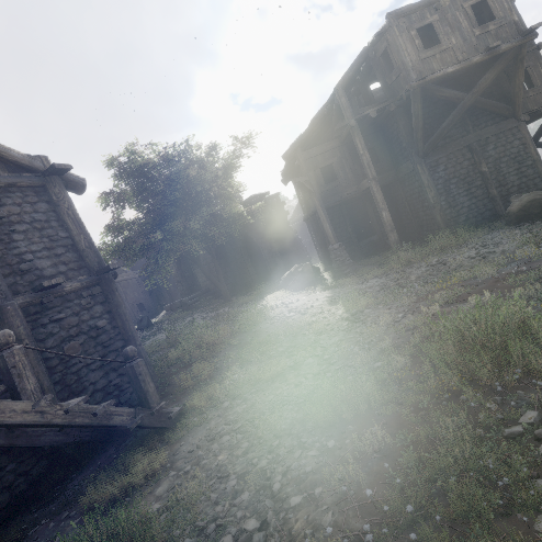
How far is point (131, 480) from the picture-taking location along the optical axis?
5.70 meters

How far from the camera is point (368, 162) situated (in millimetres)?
15723

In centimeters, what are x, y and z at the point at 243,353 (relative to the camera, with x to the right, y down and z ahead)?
(-77, 232, 1016)

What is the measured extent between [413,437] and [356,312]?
19.6 ft

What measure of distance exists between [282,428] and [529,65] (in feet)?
63.2

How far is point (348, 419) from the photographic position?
5022 millimetres

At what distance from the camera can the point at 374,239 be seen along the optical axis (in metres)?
20.7

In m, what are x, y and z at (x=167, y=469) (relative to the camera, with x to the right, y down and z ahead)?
(-1.66, 3.18, 5.94)

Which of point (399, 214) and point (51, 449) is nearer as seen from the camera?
point (51, 449)

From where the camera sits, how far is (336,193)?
18396 millimetres

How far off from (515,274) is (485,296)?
3.81 ft

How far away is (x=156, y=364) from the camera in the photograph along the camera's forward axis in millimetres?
11359

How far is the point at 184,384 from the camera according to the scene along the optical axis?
9382 mm

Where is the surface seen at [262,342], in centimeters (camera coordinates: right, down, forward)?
(-21, 201, 1011)

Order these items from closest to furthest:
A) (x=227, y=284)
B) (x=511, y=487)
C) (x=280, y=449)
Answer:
(x=511, y=487) < (x=280, y=449) < (x=227, y=284)

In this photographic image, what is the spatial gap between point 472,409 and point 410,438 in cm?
82

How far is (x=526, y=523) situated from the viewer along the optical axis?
2.63 meters

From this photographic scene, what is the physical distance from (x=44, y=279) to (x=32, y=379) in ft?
11.7

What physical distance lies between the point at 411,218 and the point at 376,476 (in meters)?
16.8

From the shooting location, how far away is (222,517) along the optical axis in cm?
422

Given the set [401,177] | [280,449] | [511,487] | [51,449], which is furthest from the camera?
[401,177]

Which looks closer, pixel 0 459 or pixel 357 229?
pixel 0 459

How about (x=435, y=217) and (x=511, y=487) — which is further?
(x=435, y=217)
